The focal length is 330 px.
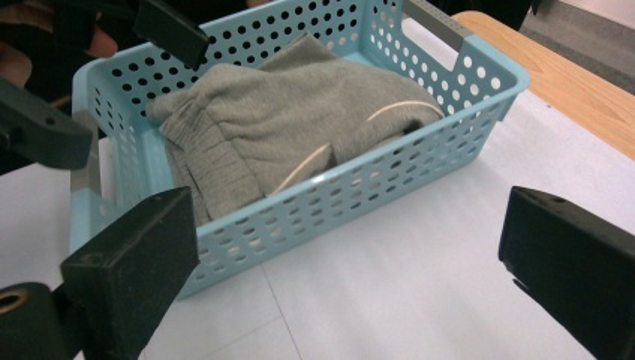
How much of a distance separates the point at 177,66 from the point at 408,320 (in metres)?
0.292

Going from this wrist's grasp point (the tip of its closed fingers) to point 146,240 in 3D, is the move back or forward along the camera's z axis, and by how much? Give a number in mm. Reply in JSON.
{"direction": "back", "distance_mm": 52}

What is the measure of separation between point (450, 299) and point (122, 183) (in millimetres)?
249

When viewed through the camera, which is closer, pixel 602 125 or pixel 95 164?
pixel 95 164

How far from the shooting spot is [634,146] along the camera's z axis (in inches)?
11.53

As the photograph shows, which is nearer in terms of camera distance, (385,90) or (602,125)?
(385,90)

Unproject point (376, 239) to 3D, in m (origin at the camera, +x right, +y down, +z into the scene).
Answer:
(0.045, 0.045, 0.245)

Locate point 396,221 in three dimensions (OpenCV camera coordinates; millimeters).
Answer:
(61, 32, 252)

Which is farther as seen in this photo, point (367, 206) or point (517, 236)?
point (367, 206)

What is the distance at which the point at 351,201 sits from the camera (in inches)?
8.96

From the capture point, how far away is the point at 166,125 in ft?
0.970

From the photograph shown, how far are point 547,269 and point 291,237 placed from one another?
16.8 cm

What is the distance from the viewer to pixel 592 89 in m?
0.338

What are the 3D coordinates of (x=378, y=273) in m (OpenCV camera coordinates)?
(0.043, 0.067, 0.230)

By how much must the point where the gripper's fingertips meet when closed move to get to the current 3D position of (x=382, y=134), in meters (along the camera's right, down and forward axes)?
(0.033, -0.036, 0.097)

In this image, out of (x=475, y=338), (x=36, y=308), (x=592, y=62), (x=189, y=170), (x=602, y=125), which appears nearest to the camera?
(x=36, y=308)

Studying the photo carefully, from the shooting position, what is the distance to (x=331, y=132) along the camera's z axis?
0.910 feet

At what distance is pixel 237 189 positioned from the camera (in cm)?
23.4

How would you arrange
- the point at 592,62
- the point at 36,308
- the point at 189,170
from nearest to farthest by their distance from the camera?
the point at 36,308
the point at 189,170
the point at 592,62

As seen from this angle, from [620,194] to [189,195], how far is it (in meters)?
0.309

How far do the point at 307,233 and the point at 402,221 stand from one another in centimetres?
7.4

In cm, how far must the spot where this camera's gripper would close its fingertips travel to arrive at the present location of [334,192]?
9.7

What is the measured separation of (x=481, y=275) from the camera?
0.222 m

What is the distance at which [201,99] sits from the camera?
0.281m

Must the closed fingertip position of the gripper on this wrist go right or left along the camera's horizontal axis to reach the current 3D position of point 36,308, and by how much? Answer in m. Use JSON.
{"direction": "left", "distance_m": 0.049}

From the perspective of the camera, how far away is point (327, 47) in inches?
14.13

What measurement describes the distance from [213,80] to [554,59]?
1.239 feet
